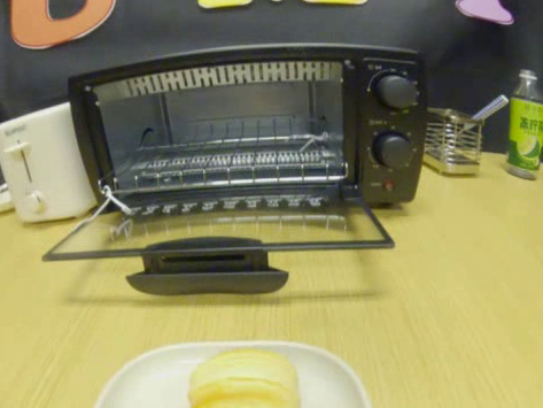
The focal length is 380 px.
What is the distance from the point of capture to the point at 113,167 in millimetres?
363

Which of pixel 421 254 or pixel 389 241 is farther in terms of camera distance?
pixel 421 254

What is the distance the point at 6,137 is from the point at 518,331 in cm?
53.8

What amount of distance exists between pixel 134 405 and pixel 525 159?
2.081ft

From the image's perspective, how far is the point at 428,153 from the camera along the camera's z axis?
0.558 metres

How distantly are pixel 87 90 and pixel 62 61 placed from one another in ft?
1.760

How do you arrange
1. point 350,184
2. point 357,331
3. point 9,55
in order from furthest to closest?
point 9,55 → point 350,184 → point 357,331

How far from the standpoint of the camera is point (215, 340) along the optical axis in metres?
0.215

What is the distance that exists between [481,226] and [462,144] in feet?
0.688

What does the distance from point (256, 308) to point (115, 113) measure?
11.04 inches

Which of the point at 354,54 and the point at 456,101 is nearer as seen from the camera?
the point at 354,54

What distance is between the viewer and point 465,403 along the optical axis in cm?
15.8

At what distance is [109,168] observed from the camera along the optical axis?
1.165 feet

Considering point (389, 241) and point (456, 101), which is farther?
point (456, 101)

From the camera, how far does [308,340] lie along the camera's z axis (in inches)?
8.42

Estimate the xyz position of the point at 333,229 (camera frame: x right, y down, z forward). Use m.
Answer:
(0.059, 0.026, 0.355)

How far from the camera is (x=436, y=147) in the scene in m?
0.543

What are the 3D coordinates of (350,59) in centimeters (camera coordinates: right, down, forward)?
(7.1, -15.4, 31.3)

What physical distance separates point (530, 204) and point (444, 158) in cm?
14.8

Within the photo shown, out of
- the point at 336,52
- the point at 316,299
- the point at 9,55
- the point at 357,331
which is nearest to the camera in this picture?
the point at 357,331

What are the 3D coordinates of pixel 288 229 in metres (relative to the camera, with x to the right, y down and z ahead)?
(0.016, 0.027, 0.358)

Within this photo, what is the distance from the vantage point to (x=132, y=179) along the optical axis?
0.398 m

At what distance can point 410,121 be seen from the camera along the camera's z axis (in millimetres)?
334
